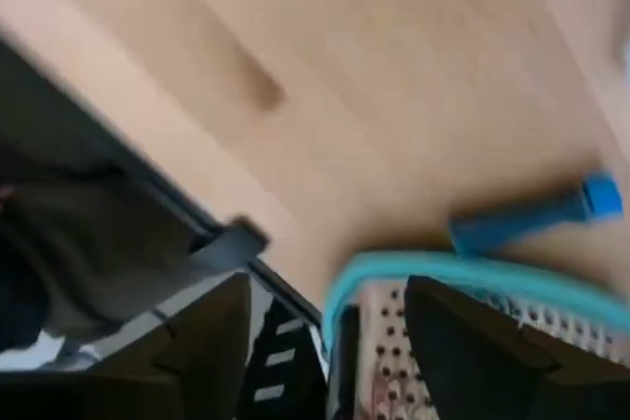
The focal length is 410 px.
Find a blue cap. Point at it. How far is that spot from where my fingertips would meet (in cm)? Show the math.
Where the fingertips would meet: at (326, 288), depth ≈ 10.9 cm
Blue cap: at (601, 192), depth ≈ 16.6 cm
Forward = object depth − fingertip depth = 16.6 − 10.9 = 5.7 cm
Right of the fingertips ≈ 11.9 cm
Down from the fingertips ≈ -2.9 cm
Straight-line distance = √(forward² + right² + down²) = √(5.7² + 11.9² + (-2.9)²) = 13.5 cm
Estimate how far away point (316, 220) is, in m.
0.234
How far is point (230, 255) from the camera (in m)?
0.267
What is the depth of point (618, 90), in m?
0.147
